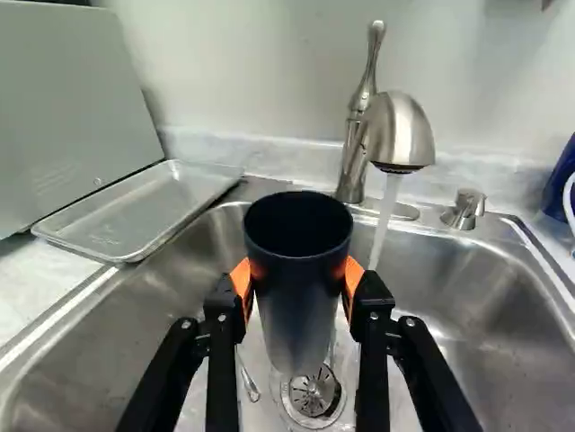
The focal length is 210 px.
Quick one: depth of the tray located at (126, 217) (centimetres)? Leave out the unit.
39.9
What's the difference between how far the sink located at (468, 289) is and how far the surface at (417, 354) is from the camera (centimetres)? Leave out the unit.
26.3
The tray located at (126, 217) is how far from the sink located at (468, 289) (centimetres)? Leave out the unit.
62.7
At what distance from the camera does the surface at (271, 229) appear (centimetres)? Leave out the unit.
19.0
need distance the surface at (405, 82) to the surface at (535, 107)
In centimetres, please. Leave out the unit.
21.6
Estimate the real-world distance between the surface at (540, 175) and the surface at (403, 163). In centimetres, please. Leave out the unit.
42.3
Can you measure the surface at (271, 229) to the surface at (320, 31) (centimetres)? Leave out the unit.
39.5
